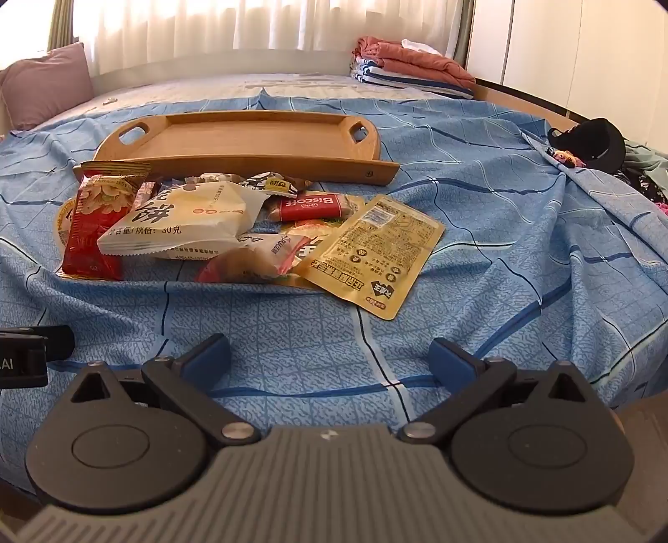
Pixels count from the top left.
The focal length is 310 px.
Query: What distance separates the surface at <332, 293> from the camera?
Result: Depth: 17.7 centimetres.
Query: Estimate depth: the surface at <206, 57>.
Result: 130.7 centimetres from the camera.
Query: Determine the additional camera distance of the surface at <277, 31> over the surface at <292, 196>.
Result: Estimated 102.3 centimetres.
